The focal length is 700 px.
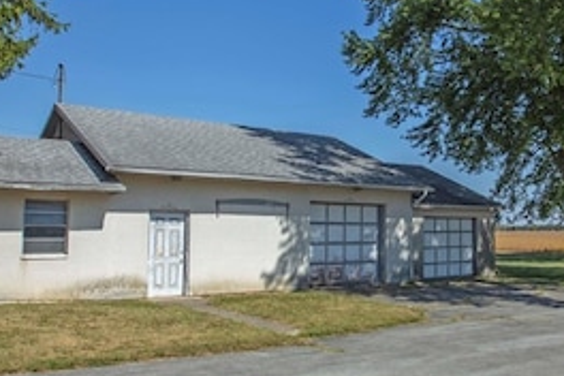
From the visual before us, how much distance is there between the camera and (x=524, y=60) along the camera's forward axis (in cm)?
1612

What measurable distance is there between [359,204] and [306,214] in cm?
197

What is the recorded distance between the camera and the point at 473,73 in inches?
915

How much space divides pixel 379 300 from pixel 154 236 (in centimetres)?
556

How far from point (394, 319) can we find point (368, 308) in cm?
153

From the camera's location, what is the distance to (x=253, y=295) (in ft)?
56.2

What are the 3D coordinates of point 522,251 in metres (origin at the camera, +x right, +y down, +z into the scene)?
(18.44, 4.83, 51.28)

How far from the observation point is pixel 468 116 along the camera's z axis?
24.1 meters

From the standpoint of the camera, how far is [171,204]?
17.5 m

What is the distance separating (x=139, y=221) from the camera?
17.2 metres

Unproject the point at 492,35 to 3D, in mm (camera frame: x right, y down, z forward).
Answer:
(5582, -4048, 17805)

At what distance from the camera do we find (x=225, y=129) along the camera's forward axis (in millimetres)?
21786

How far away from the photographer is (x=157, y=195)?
684 inches

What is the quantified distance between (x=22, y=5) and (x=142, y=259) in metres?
6.76

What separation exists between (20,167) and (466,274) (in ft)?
46.7

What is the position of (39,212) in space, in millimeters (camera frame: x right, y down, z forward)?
(-5136, 530, 16273)

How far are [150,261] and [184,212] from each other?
1421mm

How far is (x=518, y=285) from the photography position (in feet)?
68.0
